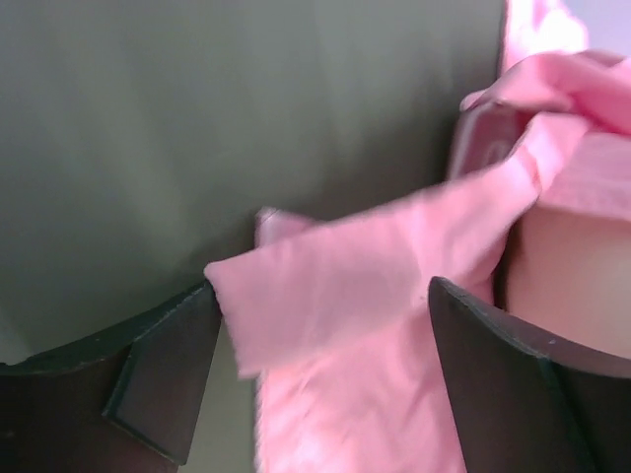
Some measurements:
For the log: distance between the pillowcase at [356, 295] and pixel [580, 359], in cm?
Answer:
9.5 centimetres
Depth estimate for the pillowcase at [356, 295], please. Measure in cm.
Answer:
16.0 centimetres
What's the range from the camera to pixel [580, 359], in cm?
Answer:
7.1 centimetres
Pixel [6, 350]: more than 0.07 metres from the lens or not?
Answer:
yes
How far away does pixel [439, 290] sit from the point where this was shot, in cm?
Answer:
13.5 centimetres
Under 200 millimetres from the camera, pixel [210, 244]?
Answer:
yes
